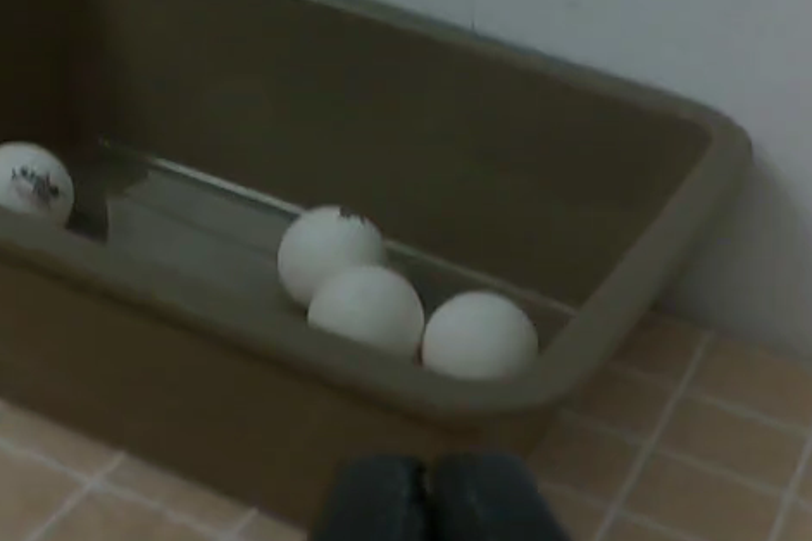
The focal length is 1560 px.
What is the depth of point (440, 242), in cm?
62.4
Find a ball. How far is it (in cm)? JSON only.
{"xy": [364, 309], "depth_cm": 53.6}
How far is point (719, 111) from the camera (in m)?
0.578
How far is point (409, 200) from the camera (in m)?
0.625
